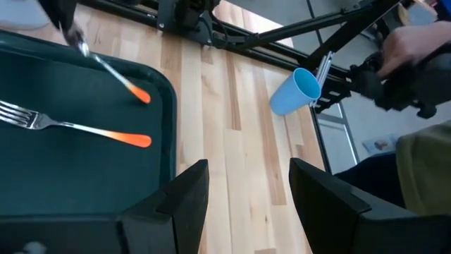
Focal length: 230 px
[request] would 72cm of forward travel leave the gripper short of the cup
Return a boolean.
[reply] false
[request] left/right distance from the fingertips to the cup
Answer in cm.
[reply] right by 13.3cm
